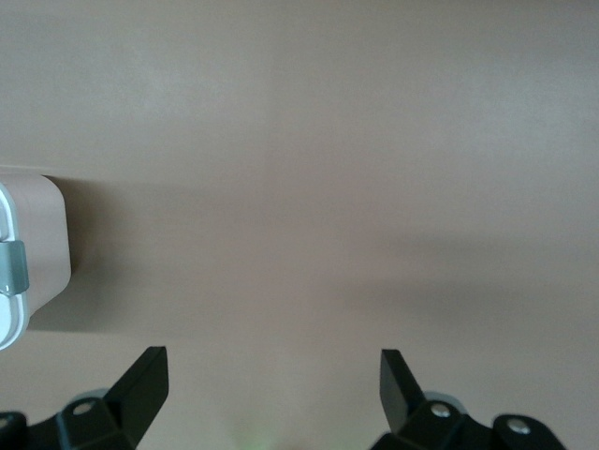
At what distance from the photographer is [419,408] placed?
112 mm

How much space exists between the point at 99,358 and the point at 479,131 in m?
0.719

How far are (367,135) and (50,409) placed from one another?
721 mm

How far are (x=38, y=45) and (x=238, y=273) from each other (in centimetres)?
43.8

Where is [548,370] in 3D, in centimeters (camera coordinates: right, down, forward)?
(42.3, 24.7, 61.4)

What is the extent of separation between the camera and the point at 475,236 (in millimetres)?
568

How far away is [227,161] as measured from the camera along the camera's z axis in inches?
21.51

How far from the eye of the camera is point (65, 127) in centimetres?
53.7

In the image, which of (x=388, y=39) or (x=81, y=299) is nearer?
(x=388, y=39)

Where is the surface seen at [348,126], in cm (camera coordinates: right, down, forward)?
(6.9, -14.8, 53.4)

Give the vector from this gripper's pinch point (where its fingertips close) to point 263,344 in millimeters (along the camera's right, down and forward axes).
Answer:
(-54, 139, 446)

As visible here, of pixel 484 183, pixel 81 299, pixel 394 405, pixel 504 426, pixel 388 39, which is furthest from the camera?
pixel 81 299

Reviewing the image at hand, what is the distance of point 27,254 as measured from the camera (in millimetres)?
455

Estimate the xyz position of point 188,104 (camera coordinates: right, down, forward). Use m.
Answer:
(-0.166, -0.179, 0.530)

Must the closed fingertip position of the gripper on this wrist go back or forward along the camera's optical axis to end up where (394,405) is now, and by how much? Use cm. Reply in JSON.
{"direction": "back", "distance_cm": 2.7}

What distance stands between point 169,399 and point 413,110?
0.628 metres

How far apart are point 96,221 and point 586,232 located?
77.1 cm

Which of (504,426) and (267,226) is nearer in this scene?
(504,426)

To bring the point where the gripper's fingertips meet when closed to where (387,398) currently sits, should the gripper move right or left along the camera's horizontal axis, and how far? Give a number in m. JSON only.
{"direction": "right", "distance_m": 0.043}

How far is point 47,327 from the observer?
1.989 ft

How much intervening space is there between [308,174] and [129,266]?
324 mm

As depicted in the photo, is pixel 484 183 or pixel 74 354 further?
pixel 74 354

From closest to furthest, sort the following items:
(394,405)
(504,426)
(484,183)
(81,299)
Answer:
(504,426) < (394,405) < (484,183) < (81,299)

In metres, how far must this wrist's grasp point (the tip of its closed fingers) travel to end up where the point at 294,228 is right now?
0.407

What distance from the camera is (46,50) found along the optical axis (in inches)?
20.29

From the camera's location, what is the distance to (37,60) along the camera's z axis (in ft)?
1.701

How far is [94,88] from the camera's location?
0.526m
